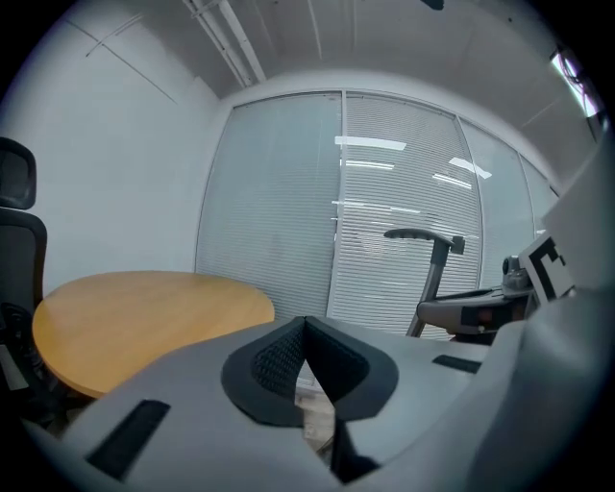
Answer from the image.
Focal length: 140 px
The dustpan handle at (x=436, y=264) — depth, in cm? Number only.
14
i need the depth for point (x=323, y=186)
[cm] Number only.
84
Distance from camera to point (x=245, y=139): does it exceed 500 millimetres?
Yes
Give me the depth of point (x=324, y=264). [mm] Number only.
825
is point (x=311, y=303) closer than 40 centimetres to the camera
No
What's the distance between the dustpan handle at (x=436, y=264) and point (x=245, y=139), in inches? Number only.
53
